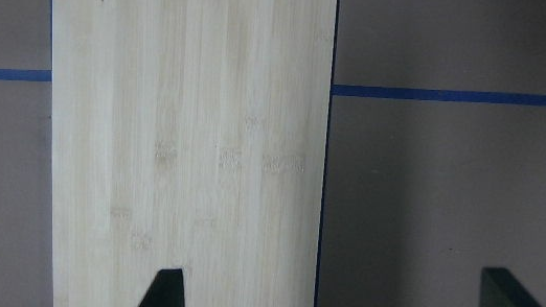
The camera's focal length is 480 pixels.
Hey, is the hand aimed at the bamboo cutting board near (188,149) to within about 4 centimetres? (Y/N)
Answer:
N
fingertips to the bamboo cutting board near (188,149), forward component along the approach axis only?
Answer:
271 millimetres
